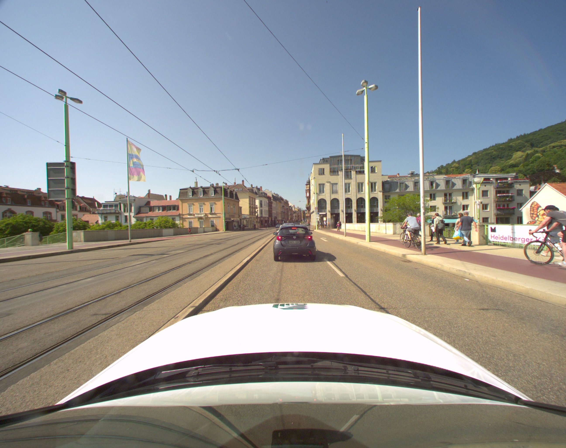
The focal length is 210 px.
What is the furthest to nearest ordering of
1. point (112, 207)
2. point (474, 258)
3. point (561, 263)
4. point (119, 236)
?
point (112, 207)
point (119, 236)
point (474, 258)
point (561, 263)

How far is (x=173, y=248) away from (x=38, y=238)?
1411 centimetres

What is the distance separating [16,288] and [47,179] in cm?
1487

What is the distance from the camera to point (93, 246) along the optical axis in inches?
662

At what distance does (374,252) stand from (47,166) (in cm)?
2256

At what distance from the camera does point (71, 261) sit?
1034cm

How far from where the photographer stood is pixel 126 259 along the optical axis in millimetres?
9495

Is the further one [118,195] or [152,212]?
[118,195]

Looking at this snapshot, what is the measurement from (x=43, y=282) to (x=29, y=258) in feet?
32.5

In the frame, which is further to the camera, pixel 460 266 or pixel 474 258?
pixel 474 258

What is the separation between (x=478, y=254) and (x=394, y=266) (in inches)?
139

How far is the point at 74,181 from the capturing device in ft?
49.4

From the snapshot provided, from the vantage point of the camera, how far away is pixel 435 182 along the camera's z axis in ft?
150

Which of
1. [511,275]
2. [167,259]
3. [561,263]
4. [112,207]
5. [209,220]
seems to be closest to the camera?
[511,275]

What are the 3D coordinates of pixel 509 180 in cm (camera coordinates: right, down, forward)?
(4475, -841, 4255)

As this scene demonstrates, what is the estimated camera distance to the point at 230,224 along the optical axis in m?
54.9

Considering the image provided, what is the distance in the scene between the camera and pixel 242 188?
7098 cm

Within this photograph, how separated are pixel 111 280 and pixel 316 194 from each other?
40.2 meters

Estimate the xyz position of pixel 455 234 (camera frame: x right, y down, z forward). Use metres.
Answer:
(8.53, 0.60, 10.75)

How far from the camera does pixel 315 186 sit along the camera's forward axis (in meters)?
43.8

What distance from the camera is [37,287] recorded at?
17.2 ft

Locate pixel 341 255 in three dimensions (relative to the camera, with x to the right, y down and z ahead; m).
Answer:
(2.59, 1.53, 9.98)
